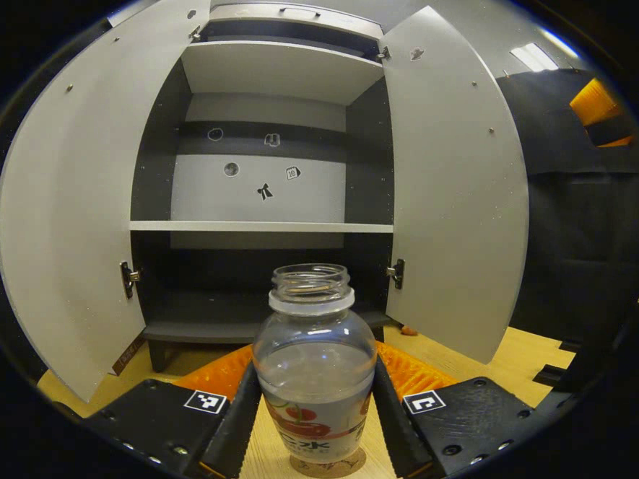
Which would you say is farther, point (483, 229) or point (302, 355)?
point (483, 229)

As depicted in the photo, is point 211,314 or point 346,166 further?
point 346,166

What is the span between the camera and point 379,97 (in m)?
0.437

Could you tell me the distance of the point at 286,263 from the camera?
0.602m

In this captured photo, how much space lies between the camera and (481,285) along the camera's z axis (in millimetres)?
229

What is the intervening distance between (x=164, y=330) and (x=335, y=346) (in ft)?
1.148

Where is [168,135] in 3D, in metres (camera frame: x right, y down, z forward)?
(-0.343, -0.268, 0.385)

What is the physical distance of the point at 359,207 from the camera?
56.6 centimetres

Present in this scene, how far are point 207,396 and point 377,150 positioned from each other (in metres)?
0.538

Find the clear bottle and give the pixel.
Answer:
[315,370]

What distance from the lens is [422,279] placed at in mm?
336

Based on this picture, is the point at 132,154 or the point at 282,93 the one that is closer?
the point at 132,154

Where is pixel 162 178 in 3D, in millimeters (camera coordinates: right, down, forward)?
(-355, -157, 413)

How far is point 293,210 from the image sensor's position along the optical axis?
61.3 cm

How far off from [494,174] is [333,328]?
271 mm

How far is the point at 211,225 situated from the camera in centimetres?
29.7

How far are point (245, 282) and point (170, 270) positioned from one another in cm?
20.3

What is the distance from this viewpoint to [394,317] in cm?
39.5
